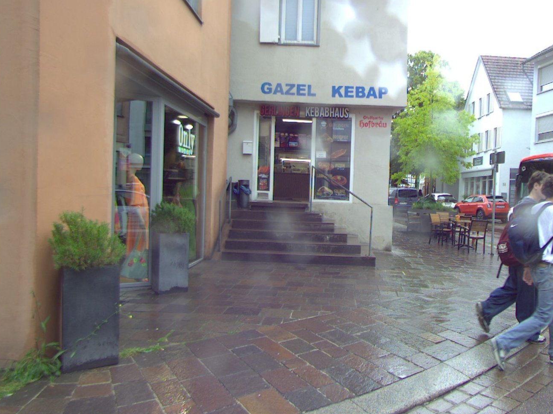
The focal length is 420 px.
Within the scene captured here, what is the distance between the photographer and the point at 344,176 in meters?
10.3

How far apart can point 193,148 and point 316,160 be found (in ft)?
10.6

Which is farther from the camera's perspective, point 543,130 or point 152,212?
point 543,130

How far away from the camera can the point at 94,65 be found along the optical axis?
431cm

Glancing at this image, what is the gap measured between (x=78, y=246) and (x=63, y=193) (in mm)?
608

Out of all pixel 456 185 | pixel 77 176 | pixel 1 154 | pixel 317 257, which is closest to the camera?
pixel 1 154

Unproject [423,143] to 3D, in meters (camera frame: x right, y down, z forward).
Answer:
(5.49, -2.29, 15.03)

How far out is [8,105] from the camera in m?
3.52

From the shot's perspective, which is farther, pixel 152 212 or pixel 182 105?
pixel 182 105

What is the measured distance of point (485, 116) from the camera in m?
29.0

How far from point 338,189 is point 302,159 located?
4.42m

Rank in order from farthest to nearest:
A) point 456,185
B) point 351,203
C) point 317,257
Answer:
point 456,185 > point 351,203 > point 317,257

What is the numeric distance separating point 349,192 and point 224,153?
3189 mm

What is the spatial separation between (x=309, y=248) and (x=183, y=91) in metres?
3.67

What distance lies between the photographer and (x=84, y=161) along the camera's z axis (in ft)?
13.8

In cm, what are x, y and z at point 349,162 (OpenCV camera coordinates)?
(185, -108, 1029)

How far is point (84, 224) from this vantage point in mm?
3611

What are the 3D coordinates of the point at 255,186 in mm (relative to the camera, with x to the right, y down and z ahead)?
(-499, -505, 10753)

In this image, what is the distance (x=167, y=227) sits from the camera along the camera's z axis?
5.90 meters

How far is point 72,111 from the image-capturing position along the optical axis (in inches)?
156

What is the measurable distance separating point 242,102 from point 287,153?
258 inches

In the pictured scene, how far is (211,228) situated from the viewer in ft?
28.0

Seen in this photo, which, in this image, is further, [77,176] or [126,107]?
[126,107]
